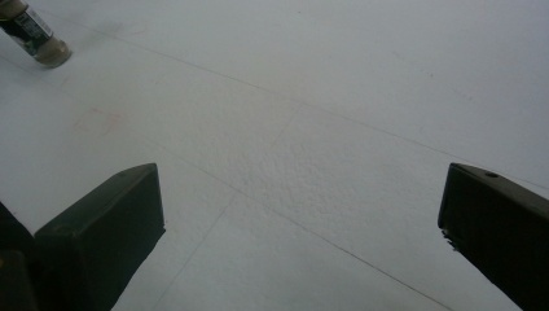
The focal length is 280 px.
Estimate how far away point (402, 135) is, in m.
0.209
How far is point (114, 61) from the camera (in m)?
0.319
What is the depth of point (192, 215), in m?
0.201
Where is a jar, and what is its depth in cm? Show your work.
Position in the image: (33, 35)
Opposite edges: (19, 44), (43, 20)
Apparent span = √((43 − 19)² + (44 − 20)²) = 34 px
Physical span ≈ 3.6 cm
Distance from the camera = focal length × physical span / apparent span = 280 × 3.6 / 34 = 29.6 cm
